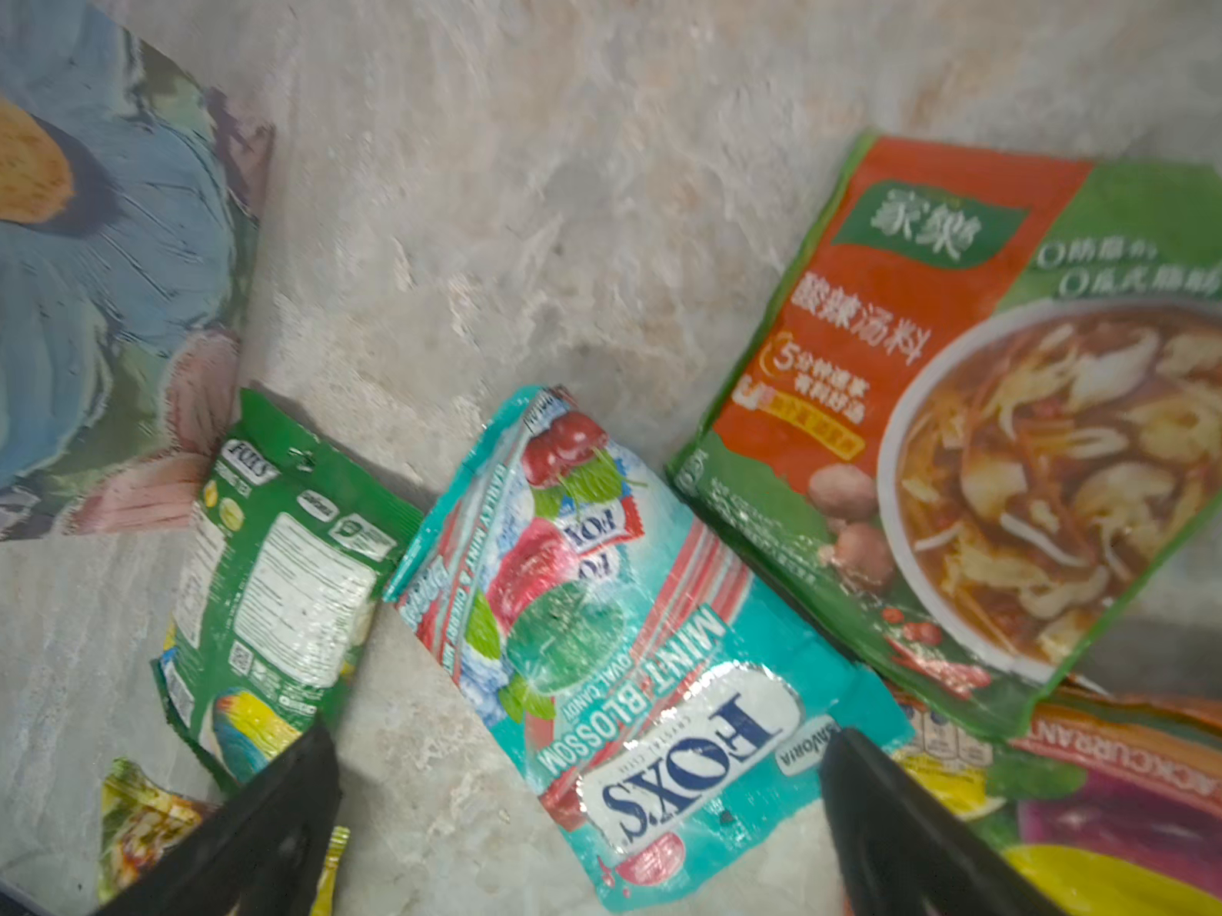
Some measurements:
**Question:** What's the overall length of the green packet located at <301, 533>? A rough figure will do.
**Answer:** 0.16 metres

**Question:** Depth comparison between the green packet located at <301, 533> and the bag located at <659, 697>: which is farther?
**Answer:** the green packet

